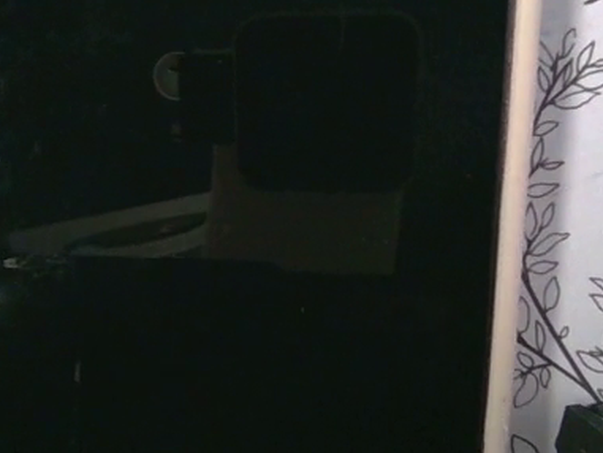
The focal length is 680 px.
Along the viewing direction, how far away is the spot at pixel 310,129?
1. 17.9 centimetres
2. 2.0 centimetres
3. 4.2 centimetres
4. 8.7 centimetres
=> 4
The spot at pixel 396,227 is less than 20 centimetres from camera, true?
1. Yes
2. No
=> 1
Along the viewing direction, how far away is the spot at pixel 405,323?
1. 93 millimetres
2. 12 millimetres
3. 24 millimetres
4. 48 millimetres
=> 1
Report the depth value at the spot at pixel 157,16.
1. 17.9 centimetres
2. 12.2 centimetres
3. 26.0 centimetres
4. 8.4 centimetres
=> 4
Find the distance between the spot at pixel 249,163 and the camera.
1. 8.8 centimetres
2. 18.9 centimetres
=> 1
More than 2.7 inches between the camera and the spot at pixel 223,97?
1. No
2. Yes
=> 2
